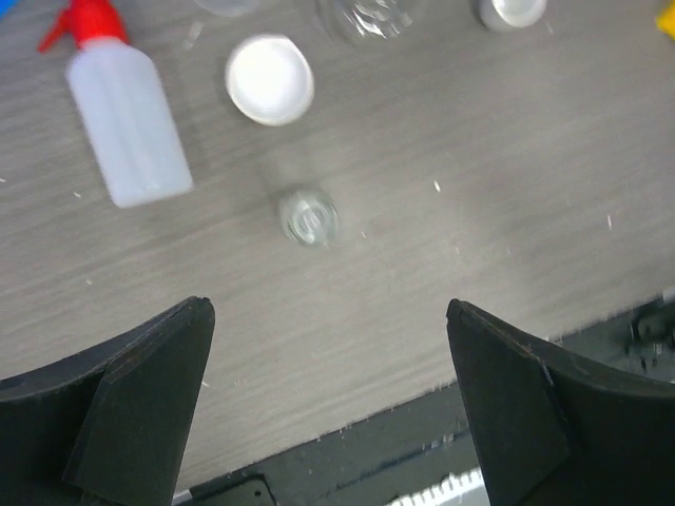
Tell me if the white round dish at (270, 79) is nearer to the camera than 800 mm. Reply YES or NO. YES
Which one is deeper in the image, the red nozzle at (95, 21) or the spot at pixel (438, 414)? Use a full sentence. Of the spot at pixel (438, 414) and the red nozzle at (95, 21), the more distant from the viewpoint is the spot at pixel (438, 414).
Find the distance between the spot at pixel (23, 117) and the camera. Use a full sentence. The camera sees the spot at pixel (23, 117) at a depth of 319 mm.
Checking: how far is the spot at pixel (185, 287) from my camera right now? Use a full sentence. The camera's distance to the spot at pixel (185, 287) comes out to 360 mm.
